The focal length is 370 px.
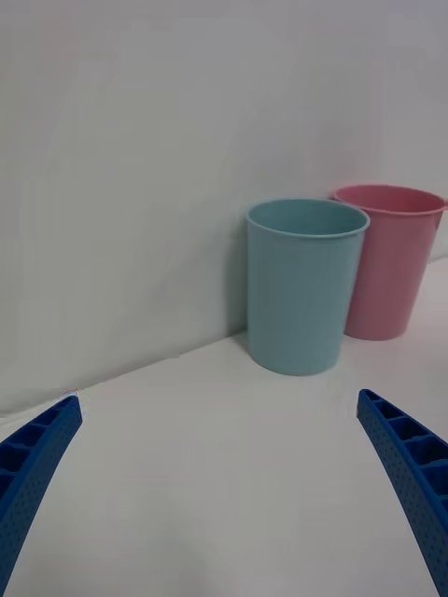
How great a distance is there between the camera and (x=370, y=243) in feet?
1.765

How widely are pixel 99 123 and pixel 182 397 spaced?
36.0 centimetres

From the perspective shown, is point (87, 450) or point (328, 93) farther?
point (328, 93)

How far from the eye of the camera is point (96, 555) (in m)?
0.338

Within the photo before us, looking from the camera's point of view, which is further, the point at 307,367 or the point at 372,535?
the point at 307,367

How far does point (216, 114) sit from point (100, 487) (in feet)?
1.518

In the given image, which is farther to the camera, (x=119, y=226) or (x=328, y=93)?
(x=328, y=93)

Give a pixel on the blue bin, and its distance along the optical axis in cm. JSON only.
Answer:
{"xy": [304, 285], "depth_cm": 47.1}

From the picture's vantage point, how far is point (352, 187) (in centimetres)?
62.4

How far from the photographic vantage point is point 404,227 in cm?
51.4

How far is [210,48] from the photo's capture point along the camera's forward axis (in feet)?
1.396

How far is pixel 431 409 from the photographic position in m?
0.483

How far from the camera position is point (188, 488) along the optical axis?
0.395m

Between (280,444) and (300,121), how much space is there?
17.45 inches

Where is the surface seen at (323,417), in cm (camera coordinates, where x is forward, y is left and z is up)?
(47.8, -13.2, -15.3)

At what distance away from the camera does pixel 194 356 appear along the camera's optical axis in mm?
594

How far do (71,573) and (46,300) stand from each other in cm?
29.0

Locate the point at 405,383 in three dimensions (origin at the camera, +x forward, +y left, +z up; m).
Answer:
(0.529, -0.265, -0.121)
